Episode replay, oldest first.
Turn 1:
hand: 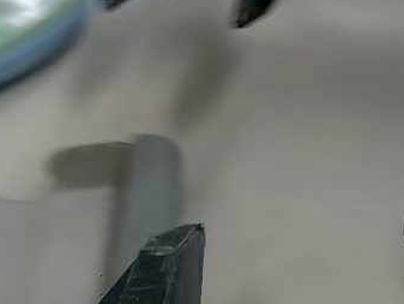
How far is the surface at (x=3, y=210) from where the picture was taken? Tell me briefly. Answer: 232 mm, roughly.
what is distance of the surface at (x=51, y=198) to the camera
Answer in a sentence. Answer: It's roughly 227 mm from the lens.
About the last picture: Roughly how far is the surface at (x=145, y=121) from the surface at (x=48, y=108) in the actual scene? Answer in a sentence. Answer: My estimate is 62 mm.
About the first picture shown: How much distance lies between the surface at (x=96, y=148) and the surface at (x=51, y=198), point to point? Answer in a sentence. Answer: I'd say 37 mm.
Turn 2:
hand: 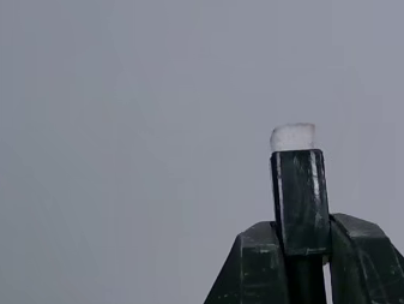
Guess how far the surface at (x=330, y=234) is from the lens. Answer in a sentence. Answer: I'd say 91 mm.
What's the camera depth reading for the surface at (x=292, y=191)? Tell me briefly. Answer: 95 mm, roughly.
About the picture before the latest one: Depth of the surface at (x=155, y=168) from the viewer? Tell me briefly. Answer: Looks like 228 mm.
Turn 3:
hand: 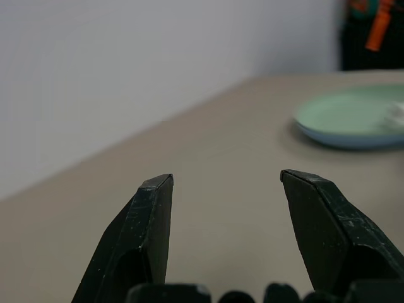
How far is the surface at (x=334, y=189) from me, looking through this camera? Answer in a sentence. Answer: It's roughly 75 mm from the lens.
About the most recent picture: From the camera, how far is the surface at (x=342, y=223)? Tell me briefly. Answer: Approximately 64 mm.
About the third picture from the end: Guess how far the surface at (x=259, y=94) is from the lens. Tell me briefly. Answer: Estimated at 266 mm.
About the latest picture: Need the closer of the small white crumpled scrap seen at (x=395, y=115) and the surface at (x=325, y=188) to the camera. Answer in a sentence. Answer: I'd say the surface at (x=325, y=188).
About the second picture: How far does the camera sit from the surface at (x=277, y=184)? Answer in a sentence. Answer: The surface at (x=277, y=184) sits about 98 mm away.
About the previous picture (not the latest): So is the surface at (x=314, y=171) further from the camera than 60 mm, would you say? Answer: yes
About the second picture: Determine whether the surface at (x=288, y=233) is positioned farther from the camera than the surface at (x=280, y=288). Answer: yes
